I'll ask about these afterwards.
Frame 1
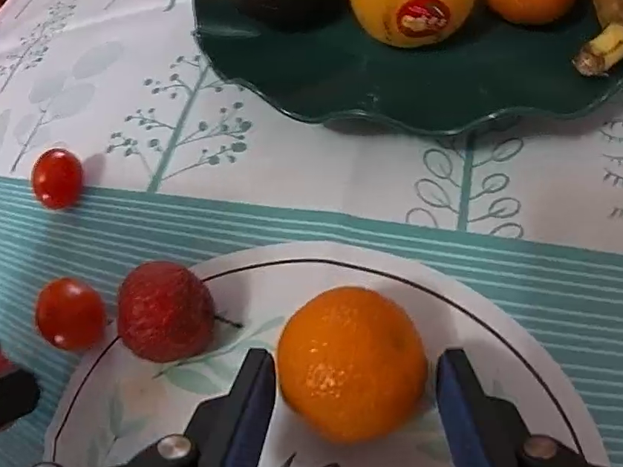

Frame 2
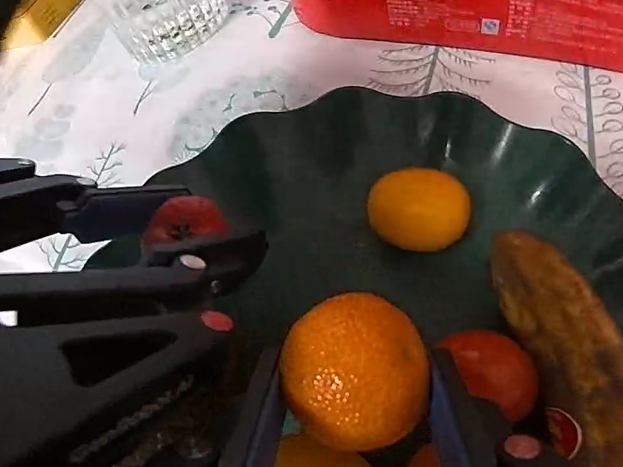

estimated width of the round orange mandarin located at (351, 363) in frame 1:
1.6 in
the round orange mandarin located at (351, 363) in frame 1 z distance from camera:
4.0 in
